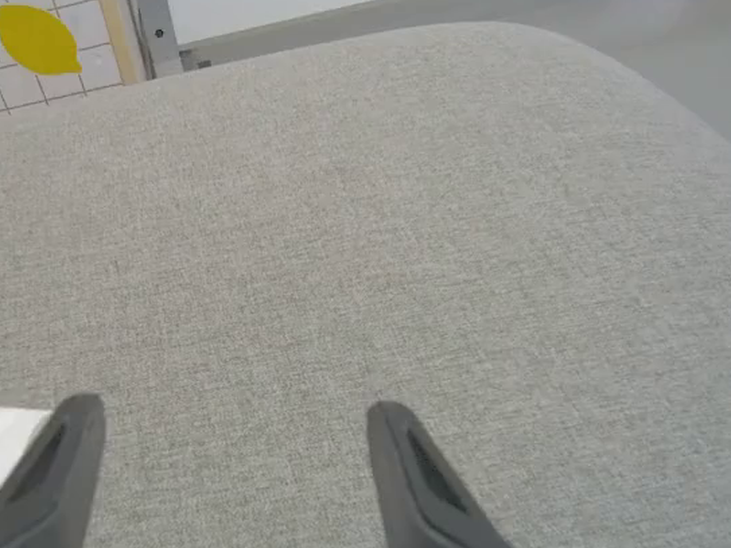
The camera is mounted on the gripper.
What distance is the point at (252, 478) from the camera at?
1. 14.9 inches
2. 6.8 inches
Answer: 2.
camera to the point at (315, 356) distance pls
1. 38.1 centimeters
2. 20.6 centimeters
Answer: 2.
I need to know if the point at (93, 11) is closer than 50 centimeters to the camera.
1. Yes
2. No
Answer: 2.
